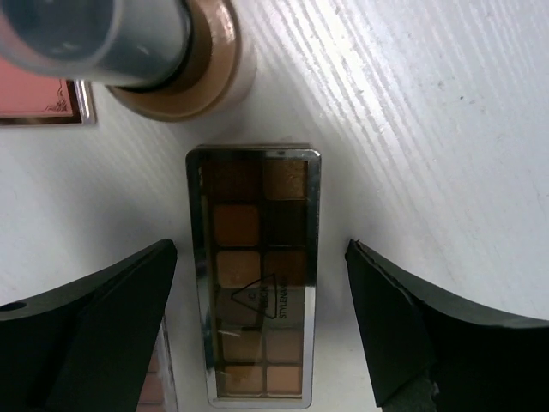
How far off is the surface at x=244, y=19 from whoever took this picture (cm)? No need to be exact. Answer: That's 12 cm.
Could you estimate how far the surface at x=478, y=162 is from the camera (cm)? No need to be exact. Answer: Estimated at 13 cm.
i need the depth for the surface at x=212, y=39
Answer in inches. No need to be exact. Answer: 3 in or so.
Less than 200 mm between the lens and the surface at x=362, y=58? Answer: yes
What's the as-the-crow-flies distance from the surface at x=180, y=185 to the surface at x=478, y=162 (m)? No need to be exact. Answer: They're about 0.12 m apart.
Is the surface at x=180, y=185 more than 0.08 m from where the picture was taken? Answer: yes
